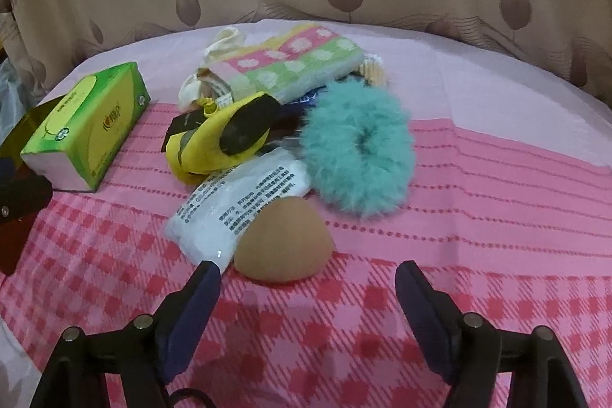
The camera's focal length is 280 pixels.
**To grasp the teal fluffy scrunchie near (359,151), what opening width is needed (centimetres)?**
Approx. 7.4cm

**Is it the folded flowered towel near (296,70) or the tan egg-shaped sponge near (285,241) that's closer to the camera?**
The tan egg-shaped sponge

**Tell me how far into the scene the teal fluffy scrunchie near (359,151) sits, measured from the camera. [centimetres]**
Approx. 16.1cm

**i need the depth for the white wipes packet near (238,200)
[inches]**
Approx. 6.4in

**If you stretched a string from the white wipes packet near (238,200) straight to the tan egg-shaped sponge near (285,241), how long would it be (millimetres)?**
Approx. 46mm

